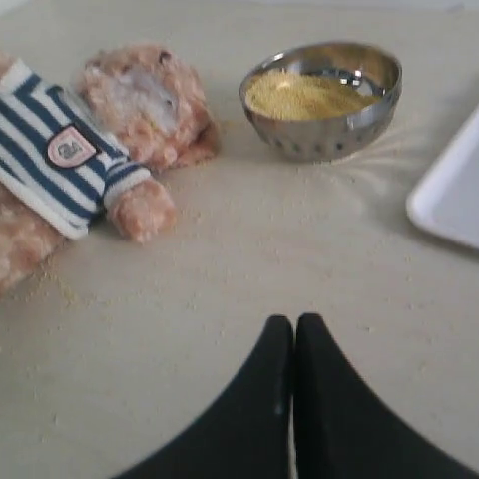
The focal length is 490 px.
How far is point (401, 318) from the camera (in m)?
0.307
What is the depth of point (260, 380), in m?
0.085
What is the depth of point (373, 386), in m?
0.277
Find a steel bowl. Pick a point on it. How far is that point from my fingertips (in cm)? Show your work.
Where the fingertips would meet: at (295, 349), depth ≈ 12.0 cm
Steel bowl: at (362, 67), depth ≈ 45.0 cm
Forward = object depth − fingertip depth = 45.0 − 12.0 = 33.0 cm
Right of the fingertips ≈ 6.0 cm
Down from the fingertips ≈ -17.0 cm
Distance = √(forward² + right² + down²) = √(33.0² + 6.0² + (-17.0)²) = 37.6 cm
